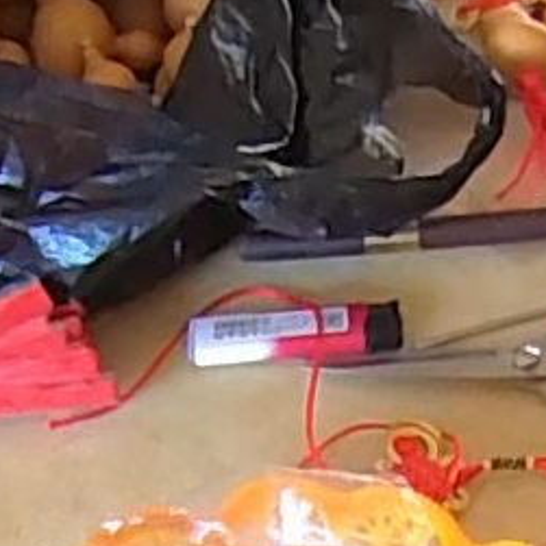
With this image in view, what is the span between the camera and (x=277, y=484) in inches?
13.84

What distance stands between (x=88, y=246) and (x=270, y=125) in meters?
0.102

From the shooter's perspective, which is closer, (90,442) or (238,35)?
(90,442)

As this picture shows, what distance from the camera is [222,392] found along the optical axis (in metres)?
0.454

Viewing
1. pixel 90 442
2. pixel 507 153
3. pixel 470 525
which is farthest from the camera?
pixel 507 153

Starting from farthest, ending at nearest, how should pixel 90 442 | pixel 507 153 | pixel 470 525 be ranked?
pixel 507 153, pixel 90 442, pixel 470 525

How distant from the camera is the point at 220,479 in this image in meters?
0.429

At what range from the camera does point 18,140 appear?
1.462 feet

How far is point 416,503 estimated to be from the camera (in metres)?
0.346

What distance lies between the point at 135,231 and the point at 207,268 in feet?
0.236

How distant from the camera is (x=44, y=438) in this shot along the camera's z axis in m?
0.448

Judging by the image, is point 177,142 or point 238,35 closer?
point 177,142

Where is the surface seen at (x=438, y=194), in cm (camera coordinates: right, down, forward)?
(6.3, -3.0, 46.8)

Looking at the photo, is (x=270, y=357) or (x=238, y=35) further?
(x=238, y=35)

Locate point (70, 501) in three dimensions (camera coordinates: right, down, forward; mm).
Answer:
(-71, 80, 431)

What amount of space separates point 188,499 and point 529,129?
23.4cm

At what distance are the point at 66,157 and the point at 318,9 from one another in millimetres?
144

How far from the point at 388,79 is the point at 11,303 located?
0.193 meters

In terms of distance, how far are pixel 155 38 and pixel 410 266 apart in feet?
0.546

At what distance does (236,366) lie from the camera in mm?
460

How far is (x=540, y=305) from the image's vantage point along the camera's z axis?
0.473 metres

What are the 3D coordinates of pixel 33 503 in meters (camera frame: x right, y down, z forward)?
(-0.084, 0.081, 0.431)

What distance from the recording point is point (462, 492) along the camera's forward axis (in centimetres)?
40.9
